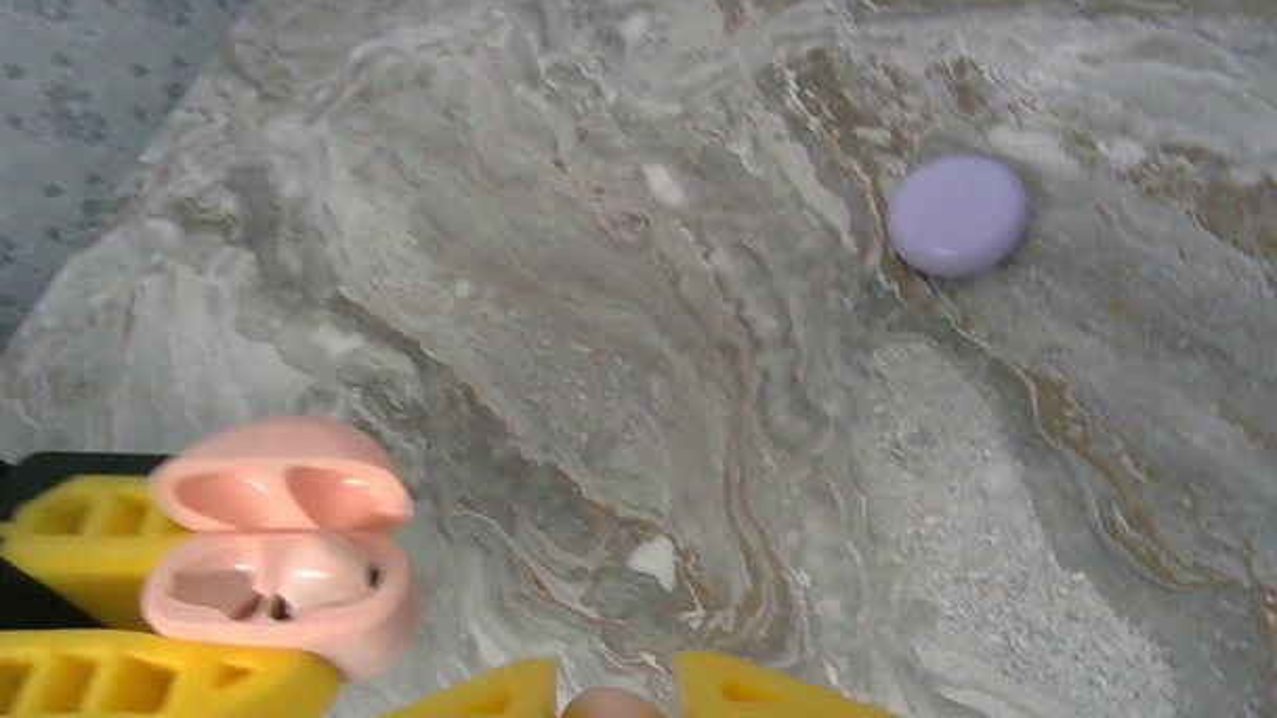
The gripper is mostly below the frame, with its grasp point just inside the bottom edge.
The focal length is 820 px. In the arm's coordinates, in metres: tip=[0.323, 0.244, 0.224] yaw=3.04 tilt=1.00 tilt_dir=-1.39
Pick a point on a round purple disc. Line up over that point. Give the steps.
Round purple disc: pixel (956, 215)
Going straight down, the gripper lands at: (617, 692)
Gap right in the picture ≈ 0.062 m
Gap up in the picture ≈ 0.183 m
Picture right, in the arm's axes = (cos(yaw), sin(yaw)) = (cos(3.04), sin(3.04)) = (-0.995, 0.101)
Picture up, in the arm's axes = (-sin(yaw), cos(yaw)) = (-0.101, -0.995)
Move = gap right · picture right + gap up · picture up = 0.062 · (-0.995, 0.101) + 0.183 · (-0.101, -0.995) = (-0.080, -0.176) m
New position = tip + move = (0.323, 0.244) + (-0.080, -0.176) = (0.243, 0.068) m
Length of the move = √((-0.080)² + (-0.176)²) = 0.193 m
Lined up to begin with (within 0.02 m)? 0.193 ≥ 0.02, so no
